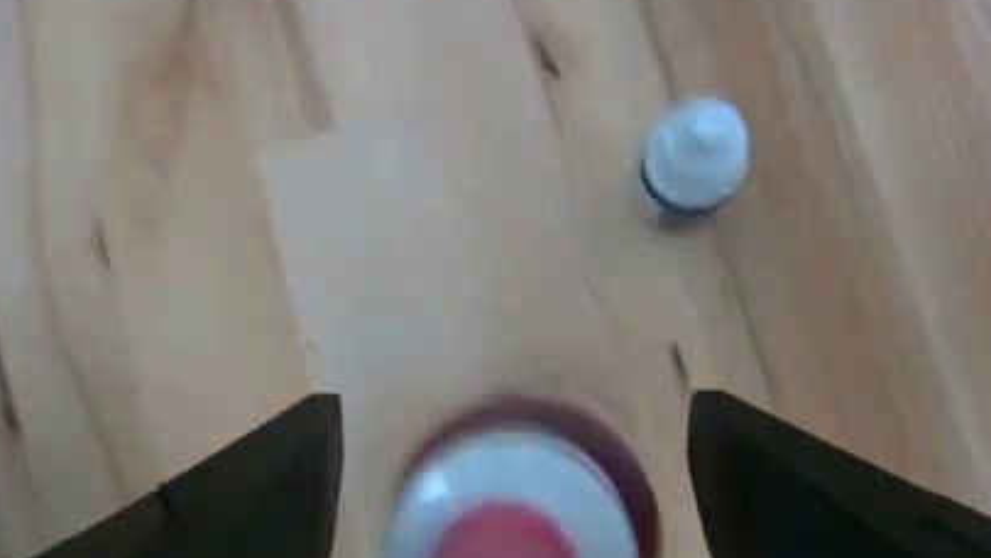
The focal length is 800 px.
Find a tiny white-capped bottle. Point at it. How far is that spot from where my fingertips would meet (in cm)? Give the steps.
Where the fingertips would meet: at (523, 433), depth ≈ 11.0 cm
Tiny white-capped bottle: at (696, 152), depth ≈ 13.3 cm
Forward = object depth - fingertip depth = 13.3 - 11.0 = 2.3 cm
Right of the fingertips ≈ 3.1 cm
Down from the fingertips ≈ -4.3 cm
Total distance = √(forward² + right² + down²) = √(2.3² + 3.1² + (-4.3)²) = 5.8 cm
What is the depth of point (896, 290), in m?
0.16
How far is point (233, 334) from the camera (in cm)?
18.9
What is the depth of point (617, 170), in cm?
17.6
